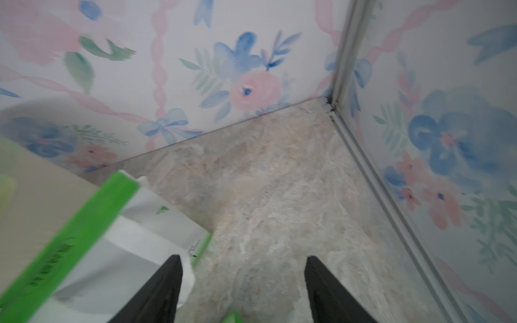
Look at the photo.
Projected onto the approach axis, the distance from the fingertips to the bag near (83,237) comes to 7 centimeters.
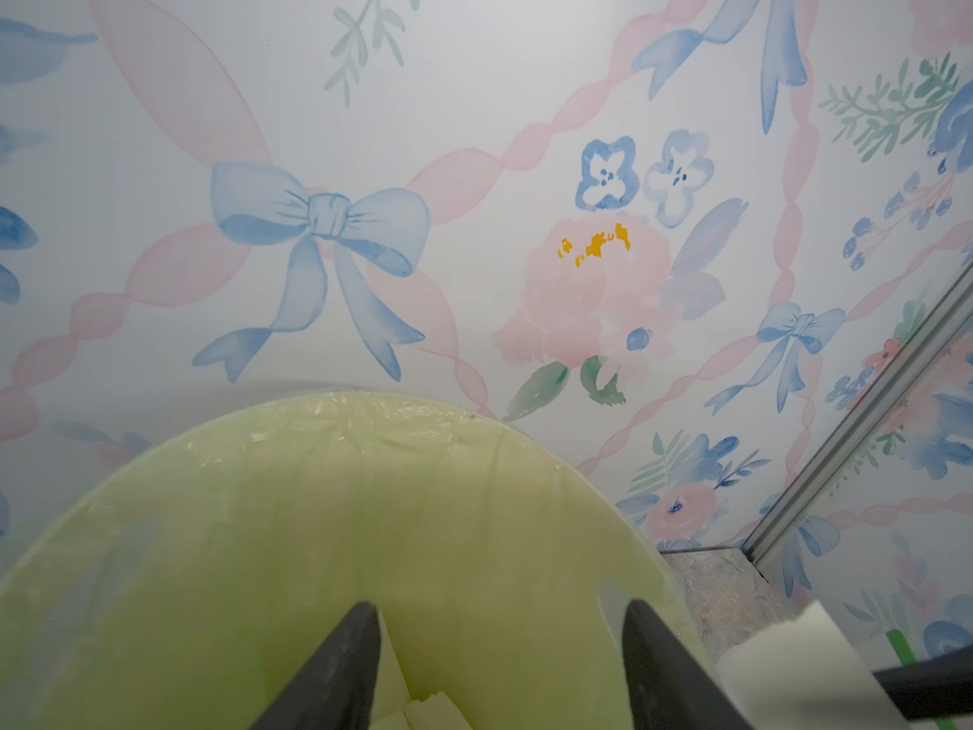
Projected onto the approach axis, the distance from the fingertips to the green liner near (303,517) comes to 13 centimeters.
